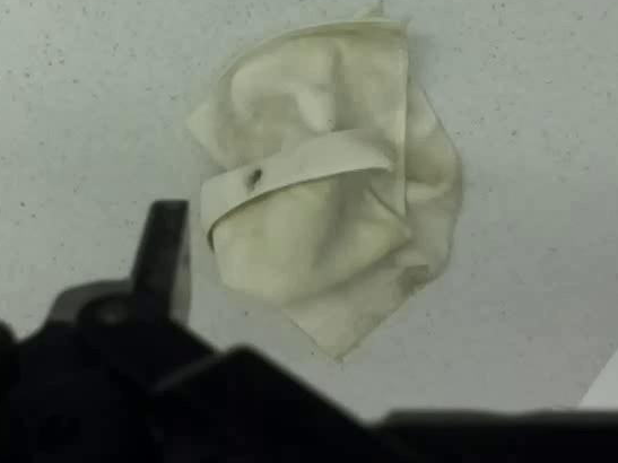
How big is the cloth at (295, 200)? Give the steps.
Actual size: about 15.7 cm
Endpoints: (209, 236), (448, 139)
Apparent size = sqrt((448 - 209)^2 + (236 - 139)^2) = 258 px
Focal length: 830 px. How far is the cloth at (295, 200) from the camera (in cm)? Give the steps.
Depth = focal length * actual size / apparent size = 830 * 15.7 / 258 = 50.5 cm
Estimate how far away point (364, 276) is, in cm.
53.3
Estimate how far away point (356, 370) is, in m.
0.567
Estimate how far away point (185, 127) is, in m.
0.499
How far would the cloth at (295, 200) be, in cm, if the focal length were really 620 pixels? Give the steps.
Depth = focal length * actual size / apparent size = 620 * 15.7 / 258 = 37.7 cm
